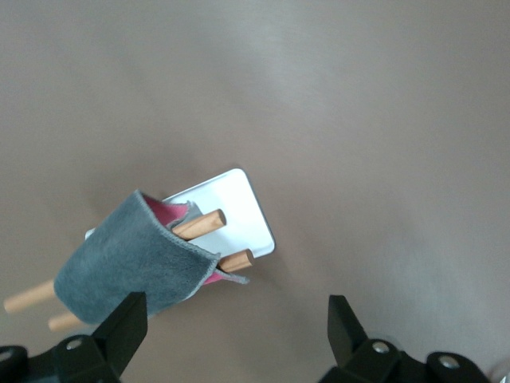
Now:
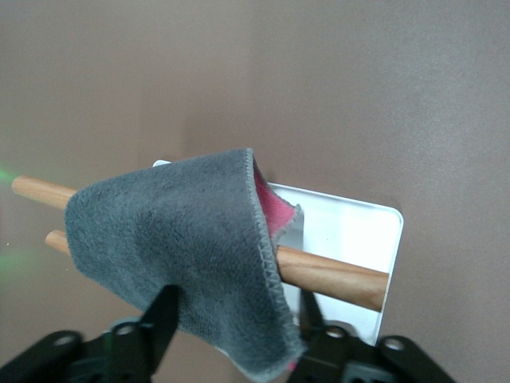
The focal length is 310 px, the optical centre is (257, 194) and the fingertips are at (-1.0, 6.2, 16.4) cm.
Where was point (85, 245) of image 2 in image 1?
[80, 301]
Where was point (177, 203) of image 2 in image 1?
[114, 243]
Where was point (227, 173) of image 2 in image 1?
[131, 212]
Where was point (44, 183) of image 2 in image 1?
[26, 291]
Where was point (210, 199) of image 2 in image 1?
[130, 230]
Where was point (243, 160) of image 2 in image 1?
[136, 199]
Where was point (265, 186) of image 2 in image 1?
[161, 203]
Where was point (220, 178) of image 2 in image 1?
[129, 217]
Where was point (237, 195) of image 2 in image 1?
[142, 219]
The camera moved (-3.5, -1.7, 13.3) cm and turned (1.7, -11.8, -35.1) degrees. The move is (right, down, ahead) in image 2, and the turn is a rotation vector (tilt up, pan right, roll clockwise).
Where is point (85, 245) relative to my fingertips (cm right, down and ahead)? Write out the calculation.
Match in image 1: (80, 301)
Lens distortion: small
With the camera's turn undone = (80, 301) rotated by (-1.7, 11.8, 35.1) degrees = (125, 207)
Disparity in x = 125 − 85 = 40 px
Pixels from centre = 125 − 257 = -132 px
Depth = (focal length × move right − pixels from centre × move ahead) ÷ disparity = (310 × (-3.5) − (-132) × 13.3) ÷ 40 = (-1085 − (-1755.6)) ÷ 40 = 670.6 ÷ 40 = 16.8 cm
Right of the camera = (x − centre x) × depth ÷ focal length = (85 − 257) × 16.8 ÷ 310 = -9.3 cm
Down from the camera = (y − centre y) × depth ÷ focal length = (245 − 194) × 16.8 ÷ 310 = 2.8 cm
Offset = (right, down, depth) − fingertips = (-9.3, 2.8, 16.8) − (-1.0, 6.2, 16.4) = (-8.3, -3.4, 0.4) cm
Between the fingers? no
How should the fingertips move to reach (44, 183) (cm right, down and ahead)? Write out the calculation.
Match in image 1: (26, 291)
Lens distortion: small
With the camera's turn undone = (26, 291) rotated by (-1.7, 11.8, 35.1) degrees = (96, 173)
Disparity in x = 96 − 44 = 52 px
Pixels from centre = 96 − 257 = -161 px
Depth = (focal length × move right − pixels from centre × move ahead) ÷ disparity = (310 × (-3.5) − (-161) × 13.3) ÷ 52 = (-1085 − (-2141.3)) ÷ 52 = 1056.3 ÷ 52 = 20.3 cm
Right of the camera ≈ -14.1 cm
Down from the camera ≈ -0.8 cm
Offset = (right, down, depth) − fingertips = (-14.1, -0.8, 20.3) − (-1.0, 6.2, 16.4) = (-13.1, -7.0, 3.9) cm
Between the fingers? no
